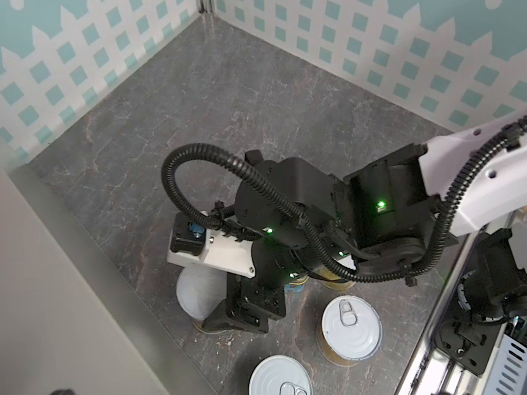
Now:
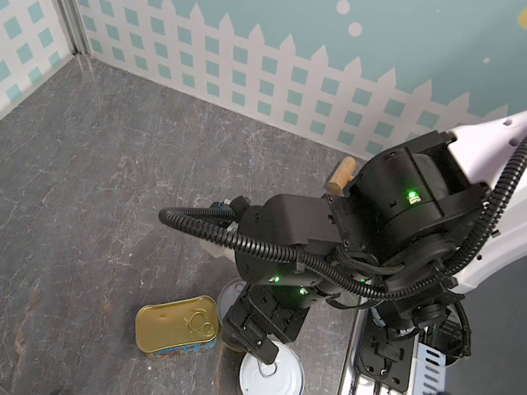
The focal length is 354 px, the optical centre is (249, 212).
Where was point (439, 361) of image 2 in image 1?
[523, 356]
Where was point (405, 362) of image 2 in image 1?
[486, 348]
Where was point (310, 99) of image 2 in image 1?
[427, 73]
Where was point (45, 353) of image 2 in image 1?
[162, 266]
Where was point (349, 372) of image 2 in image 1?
[424, 343]
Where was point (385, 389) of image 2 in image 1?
[459, 368]
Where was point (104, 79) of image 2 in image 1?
[226, 37]
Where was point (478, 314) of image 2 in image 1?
out of view
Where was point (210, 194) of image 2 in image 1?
[311, 156]
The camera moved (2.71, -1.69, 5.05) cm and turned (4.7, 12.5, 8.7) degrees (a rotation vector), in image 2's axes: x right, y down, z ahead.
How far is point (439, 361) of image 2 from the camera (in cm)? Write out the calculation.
Same point in image 1: (523, 356)
Lens distortion: small, but non-square pixels can throw off triangulation
Estimated depth: about 48.9 cm
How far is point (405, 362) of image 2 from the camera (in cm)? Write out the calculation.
Same point in image 1: (486, 348)
Lens distortion: small, but non-square pixels can throw off triangulation
Estimated depth: about 47.6 cm
